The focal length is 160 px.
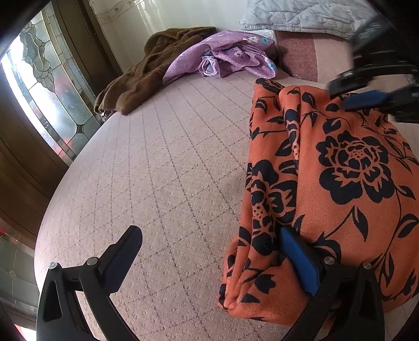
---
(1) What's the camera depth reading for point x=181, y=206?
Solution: 16.2 centimeters
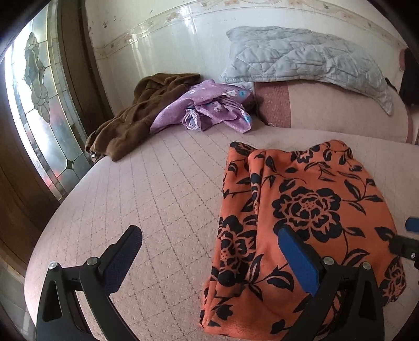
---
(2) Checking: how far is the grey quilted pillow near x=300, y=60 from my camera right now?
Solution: 28.2 centimeters
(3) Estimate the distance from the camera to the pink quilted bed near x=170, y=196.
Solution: 26.2 centimeters
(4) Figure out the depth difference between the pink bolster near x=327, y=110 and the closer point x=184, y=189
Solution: 9.2 centimeters
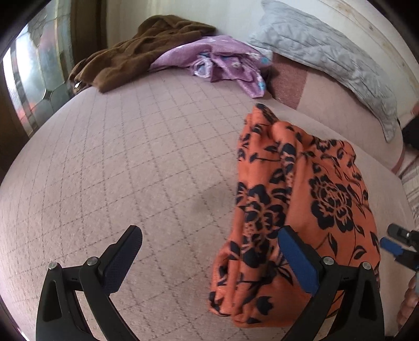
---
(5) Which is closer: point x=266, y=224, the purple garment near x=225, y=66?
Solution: Point x=266, y=224
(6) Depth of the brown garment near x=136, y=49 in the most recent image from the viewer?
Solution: 29.4 centimeters
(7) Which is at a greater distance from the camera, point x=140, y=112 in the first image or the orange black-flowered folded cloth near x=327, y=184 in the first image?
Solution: Point x=140, y=112 in the first image
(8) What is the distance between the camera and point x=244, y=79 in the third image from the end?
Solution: 31.2 centimeters
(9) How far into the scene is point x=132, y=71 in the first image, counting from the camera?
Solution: 38.2 centimeters
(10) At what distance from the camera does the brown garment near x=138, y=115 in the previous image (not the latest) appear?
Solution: 45.5 centimeters
